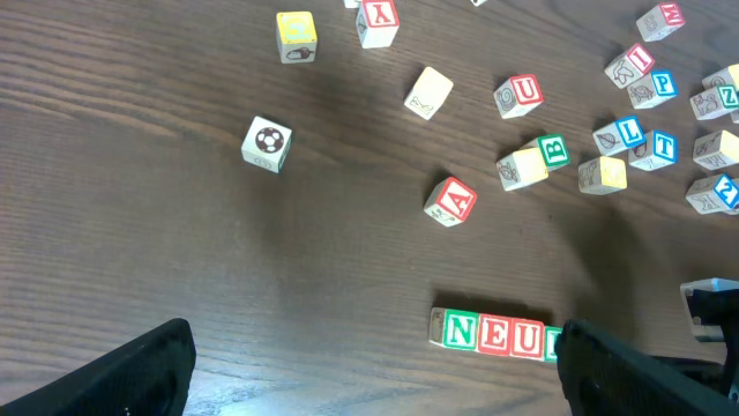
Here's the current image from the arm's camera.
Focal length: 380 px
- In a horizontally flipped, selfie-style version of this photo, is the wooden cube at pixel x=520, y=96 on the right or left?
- Left
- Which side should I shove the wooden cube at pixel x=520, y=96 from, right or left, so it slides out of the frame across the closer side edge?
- Left
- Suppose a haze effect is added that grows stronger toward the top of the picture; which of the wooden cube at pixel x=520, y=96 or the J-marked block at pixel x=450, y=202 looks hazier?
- The wooden cube
